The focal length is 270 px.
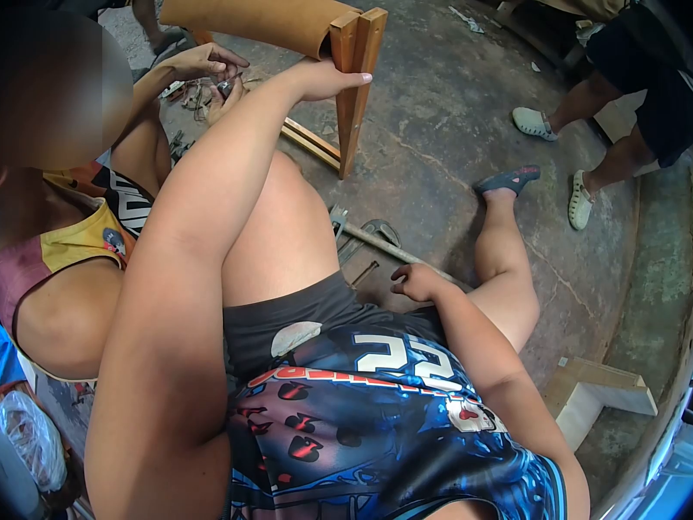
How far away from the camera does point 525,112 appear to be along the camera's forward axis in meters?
0.827

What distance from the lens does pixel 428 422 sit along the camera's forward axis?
21.4 cm

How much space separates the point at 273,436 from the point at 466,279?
800 mm

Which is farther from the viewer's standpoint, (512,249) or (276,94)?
(512,249)

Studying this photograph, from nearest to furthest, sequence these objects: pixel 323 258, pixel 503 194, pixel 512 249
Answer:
pixel 323 258 → pixel 512 249 → pixel 503 194

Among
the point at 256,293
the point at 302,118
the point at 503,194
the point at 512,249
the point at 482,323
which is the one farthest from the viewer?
the point at 302,118

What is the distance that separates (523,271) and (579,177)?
0.781 metres

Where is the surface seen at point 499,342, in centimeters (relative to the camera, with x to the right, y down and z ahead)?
(25.7, 13.6, 37.9)

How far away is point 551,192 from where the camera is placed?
0.862 meters

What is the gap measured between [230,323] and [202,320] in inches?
5.72

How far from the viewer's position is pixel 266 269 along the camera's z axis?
30.8cm

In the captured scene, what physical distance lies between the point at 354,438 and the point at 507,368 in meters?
0.309

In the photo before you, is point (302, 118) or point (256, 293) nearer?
point (256, 293)

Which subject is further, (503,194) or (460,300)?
(503,194)

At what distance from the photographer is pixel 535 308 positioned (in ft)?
1.667

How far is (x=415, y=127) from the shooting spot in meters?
0.856

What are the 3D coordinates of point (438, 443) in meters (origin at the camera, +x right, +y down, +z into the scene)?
(0.083, 0.163, 0.186)

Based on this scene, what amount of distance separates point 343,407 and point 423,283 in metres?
0.369

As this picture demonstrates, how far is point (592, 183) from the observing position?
2.471 feet

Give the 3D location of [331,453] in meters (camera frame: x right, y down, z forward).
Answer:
(-0.010, 0.135, 0.151)

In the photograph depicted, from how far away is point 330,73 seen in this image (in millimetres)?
290

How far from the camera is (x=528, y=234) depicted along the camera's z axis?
0.844m

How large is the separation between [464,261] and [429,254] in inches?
5.16
